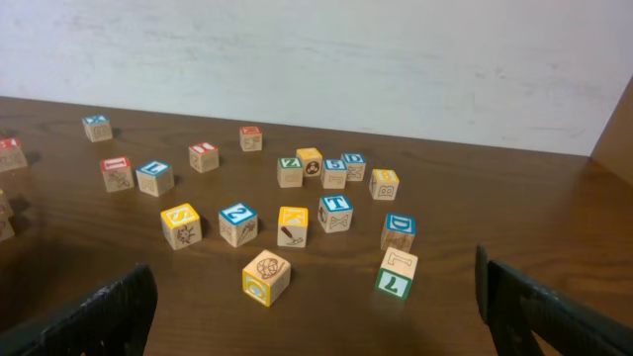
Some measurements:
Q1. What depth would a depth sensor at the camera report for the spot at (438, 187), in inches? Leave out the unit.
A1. 18.8

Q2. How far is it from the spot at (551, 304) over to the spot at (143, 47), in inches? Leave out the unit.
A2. 25.2

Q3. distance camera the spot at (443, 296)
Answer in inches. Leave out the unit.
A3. 12.1

